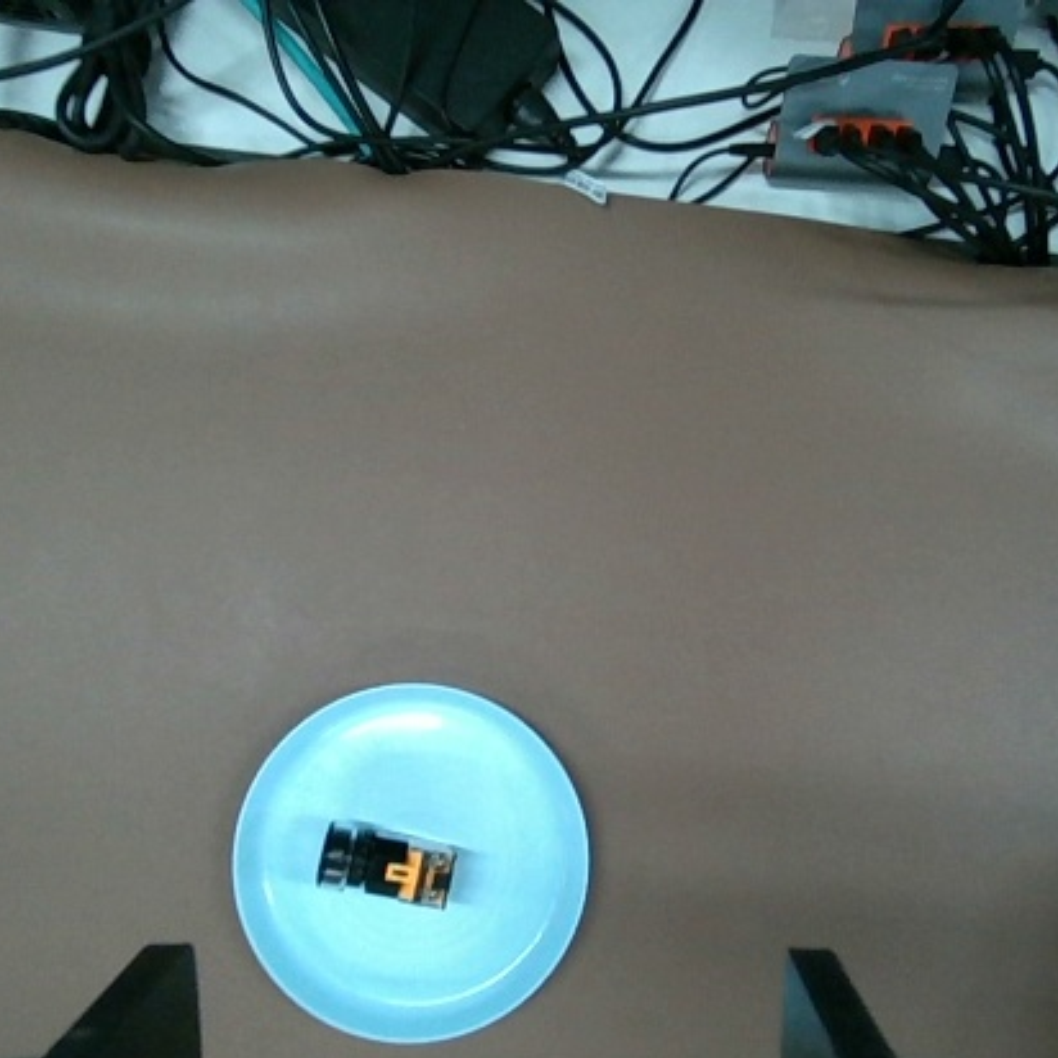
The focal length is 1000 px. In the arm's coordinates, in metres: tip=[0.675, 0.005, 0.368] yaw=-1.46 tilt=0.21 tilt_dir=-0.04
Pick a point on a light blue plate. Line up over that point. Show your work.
Light blue plate: at (432, 763)
Going straight down, the gripper lands at: (514, 828)
Offset right in the picture ≈ -0.043 m
Offset up in the picture ≈ 0.035 m
Picture right, in the arm's axes = (cos(yaw), sin(yaw)) = (cos(-1.46), sin(-1.46)) = (0.111, -0.994)
Picture up, in the arm's axes = (-sin(yaw), cos(yaw)) = (0.994, 0.111)
Move = offset right · picture right + offset up · picture up = -0.043 · (0.111, -0.994) + 0.035 · (0.994, 0.111) = (0.030, 0.047) m
Target = tip + move = (0.675, 0.005) + (0.030, 0.047) = (0.705, 0.052) m
Distance to move = √(0.030² + 0.047²) = 0.056 m
Lined up before moving (within 0.02 m)? 0.056 ≥ 0.02, so no
